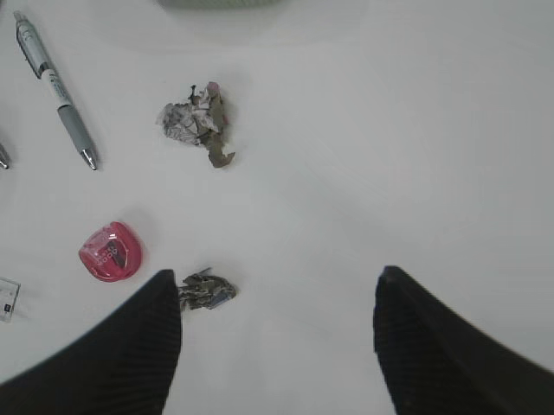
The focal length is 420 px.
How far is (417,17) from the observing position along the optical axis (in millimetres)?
317

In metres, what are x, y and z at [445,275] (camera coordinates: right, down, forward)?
(0.117, 0.059, 0.300)

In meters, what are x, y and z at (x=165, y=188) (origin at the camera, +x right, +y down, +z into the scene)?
(-0.087, -0.003, 0.327)

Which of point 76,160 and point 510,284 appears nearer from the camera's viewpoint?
point 510,284

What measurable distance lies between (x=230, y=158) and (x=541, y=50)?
23.6cm

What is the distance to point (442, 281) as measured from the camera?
0.300 m

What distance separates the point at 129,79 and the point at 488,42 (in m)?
0.272

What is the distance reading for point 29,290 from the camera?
33.1 centimetres

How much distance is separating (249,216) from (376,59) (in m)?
0.151

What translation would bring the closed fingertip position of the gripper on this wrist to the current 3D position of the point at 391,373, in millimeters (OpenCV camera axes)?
(28, 18, -18)

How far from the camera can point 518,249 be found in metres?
0.296

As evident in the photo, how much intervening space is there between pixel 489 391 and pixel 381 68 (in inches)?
11.20

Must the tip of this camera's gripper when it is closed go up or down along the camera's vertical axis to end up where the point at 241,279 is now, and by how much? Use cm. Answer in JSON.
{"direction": "down", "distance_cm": 4.0}

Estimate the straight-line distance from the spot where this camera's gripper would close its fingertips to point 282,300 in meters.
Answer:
0.197

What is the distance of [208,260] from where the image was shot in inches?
12.53

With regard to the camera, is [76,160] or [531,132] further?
[76,160]

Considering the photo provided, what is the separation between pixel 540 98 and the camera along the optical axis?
0.994 ft

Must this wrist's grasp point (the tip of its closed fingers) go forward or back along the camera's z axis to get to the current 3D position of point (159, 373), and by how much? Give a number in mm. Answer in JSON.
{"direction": "back", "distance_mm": 23}

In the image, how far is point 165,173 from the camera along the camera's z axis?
0.328 meters

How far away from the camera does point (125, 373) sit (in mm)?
77

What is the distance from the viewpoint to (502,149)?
0.994 ft

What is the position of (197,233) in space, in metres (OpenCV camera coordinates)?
(-0.061, 0.031, 0.321)

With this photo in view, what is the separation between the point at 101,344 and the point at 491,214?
0.287 metres

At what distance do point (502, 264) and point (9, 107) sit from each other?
39.3 centimetres
